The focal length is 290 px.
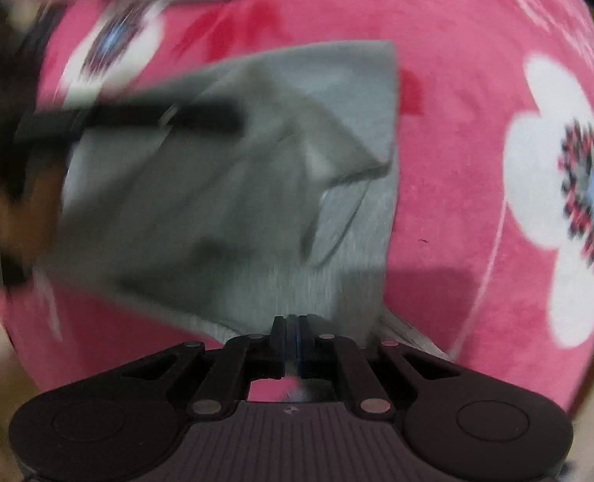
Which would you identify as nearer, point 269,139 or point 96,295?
point 269,139

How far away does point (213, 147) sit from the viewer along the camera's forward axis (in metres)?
0.202

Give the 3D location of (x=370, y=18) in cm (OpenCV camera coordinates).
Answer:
(6.6, -20.3, 19.8)

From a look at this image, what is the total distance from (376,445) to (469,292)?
0.165 m

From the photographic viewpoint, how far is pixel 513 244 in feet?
0.549

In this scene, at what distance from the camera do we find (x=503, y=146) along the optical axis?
0.171 metres

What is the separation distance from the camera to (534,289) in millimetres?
161

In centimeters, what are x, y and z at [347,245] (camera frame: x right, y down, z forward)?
(3.2, 0.3, 18.3)

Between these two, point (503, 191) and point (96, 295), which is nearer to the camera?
point (503, 191)

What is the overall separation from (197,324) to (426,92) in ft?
0.800

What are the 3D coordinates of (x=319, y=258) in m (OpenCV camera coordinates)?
(0.015, 0.011, 0.184)

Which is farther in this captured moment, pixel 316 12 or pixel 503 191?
pixel 316 12

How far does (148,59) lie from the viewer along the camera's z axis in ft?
0.803

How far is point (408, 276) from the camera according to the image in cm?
18.2

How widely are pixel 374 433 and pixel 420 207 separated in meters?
0.165

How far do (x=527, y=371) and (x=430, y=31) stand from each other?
297 mm

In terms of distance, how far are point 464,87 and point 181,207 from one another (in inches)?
9.57

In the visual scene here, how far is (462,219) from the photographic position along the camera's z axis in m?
0.177

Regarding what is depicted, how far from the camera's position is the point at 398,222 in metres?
0.187

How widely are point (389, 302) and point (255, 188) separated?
0.117 m

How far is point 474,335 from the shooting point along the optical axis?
0.169 m
